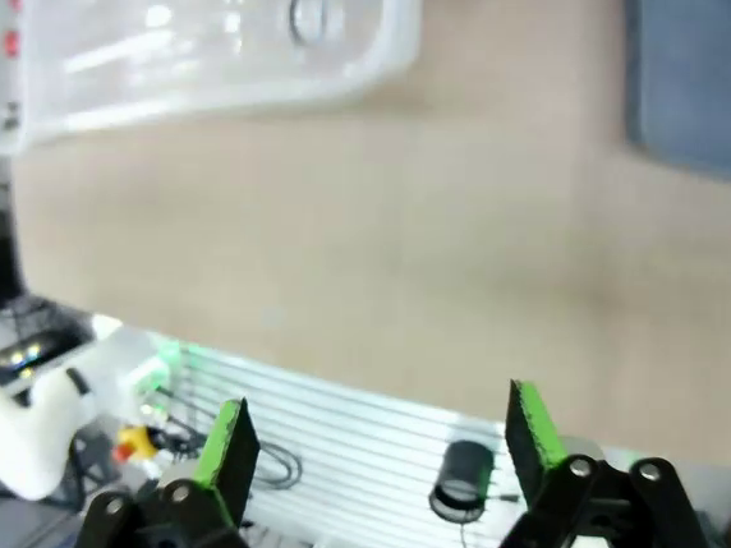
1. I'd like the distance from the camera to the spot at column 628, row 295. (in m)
About 0.387 metres.
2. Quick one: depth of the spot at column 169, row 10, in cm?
About 46.8 centimetres.
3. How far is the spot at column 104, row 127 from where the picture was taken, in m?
About 0.547 metres.
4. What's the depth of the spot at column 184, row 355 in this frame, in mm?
About 786 millimetres.
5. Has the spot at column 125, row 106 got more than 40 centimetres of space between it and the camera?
Yes.
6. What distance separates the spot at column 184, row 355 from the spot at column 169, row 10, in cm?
About 57.4 centimetres.
